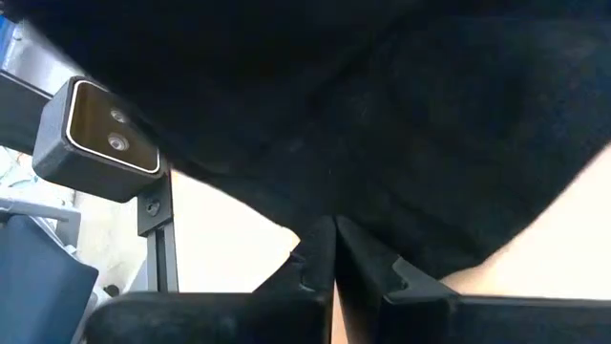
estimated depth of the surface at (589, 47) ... 8.8 centimeters
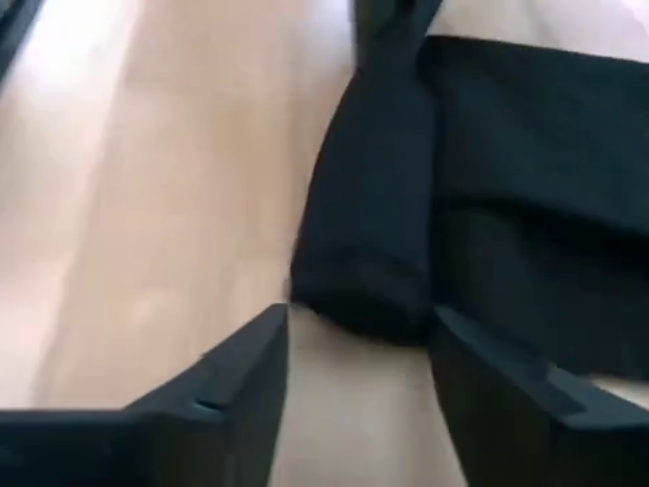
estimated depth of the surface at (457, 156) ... 14.7 centimeters
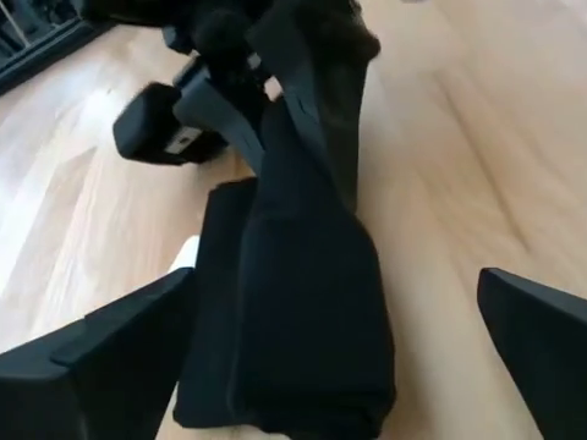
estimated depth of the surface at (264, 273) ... 13.6 centimeters
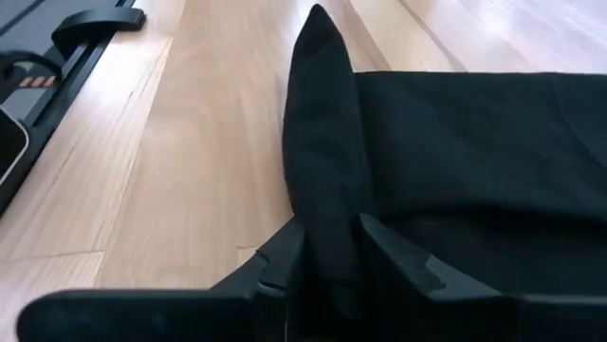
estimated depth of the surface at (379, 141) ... 13.0 centimeters
